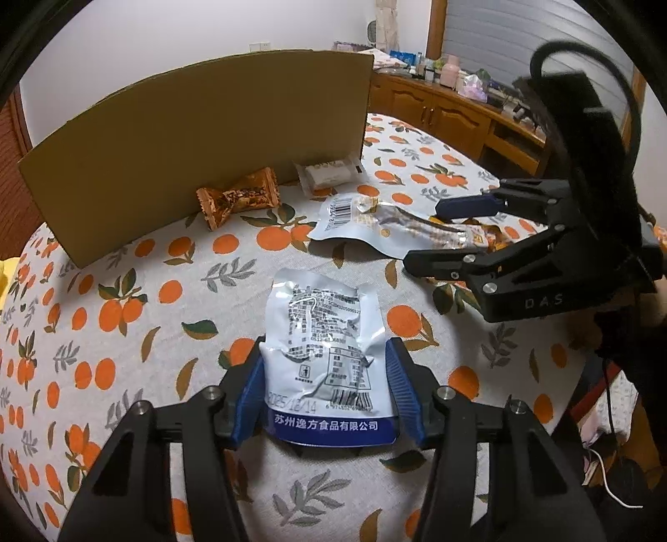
please estimate depth for the spot at pixel (512, 129) -> 808 millimetres.
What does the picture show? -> A gripper's jaws are around a silver-white packet on a fruit-patterned tablecloth, while a second black gripper reaches toward another packet near a brown cardboard box.
Which lies at the greater depth: the spot at pixel (318, 418) or the spot at pixel (378, 177)? -> The spot at pixel (378, 177).
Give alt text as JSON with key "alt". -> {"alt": "Black gripper jaws with blue pads around a silver-white packet on a table with an orange-print tablecloth, with other small packets, a second gripper and a cardboard box nearby"}
Tell me if the white pouch @ (323, 334) is beyond 300 millimetres from the camera. -> No.
